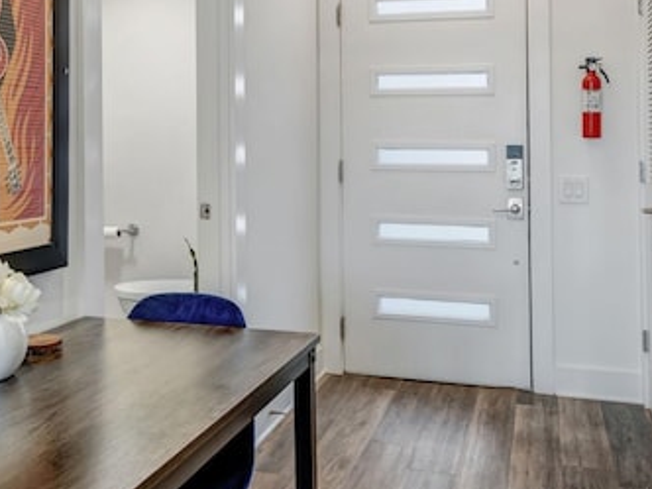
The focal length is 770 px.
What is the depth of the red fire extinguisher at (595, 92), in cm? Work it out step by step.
Opposite edges: (593, 55), (595, 139)
Real span ≈ 38.7 cm
Span in the image = √((595 − 593)² + (139 − 55)²) = 84 px
Depth = focal length × real span ÷ span in the image = 770 × 38.7 ÷ 84 = 354.8 cm
